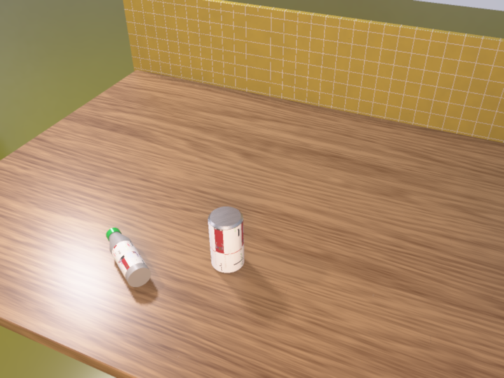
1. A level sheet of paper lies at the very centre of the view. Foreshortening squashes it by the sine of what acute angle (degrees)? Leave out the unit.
37
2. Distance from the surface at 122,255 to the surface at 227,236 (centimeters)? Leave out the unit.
21.2
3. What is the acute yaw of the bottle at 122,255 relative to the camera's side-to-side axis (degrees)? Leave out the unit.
58
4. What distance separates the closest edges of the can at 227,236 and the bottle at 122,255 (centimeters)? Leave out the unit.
12.0
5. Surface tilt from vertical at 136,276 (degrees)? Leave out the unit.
0
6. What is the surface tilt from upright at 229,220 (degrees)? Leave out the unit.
90
